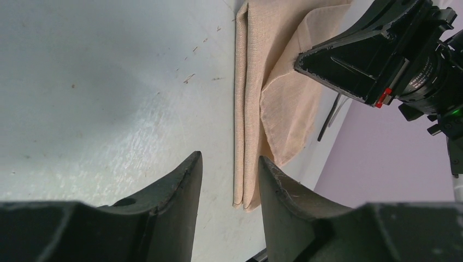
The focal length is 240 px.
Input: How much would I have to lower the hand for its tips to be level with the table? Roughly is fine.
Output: 5 cm
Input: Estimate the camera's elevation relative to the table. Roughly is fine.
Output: 12 cm
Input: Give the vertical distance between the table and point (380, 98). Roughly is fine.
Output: 11 cm
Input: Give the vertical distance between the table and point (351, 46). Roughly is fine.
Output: 7 cm
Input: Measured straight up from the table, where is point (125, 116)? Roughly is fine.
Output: 0 cm
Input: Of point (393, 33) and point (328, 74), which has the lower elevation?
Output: Point (328, 74)
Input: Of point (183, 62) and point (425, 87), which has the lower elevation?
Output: Point (183, 62)
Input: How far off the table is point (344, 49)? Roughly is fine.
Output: 7 cm
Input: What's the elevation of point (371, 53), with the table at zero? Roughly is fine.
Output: 9 cm
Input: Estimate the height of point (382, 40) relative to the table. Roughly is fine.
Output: 9 cm
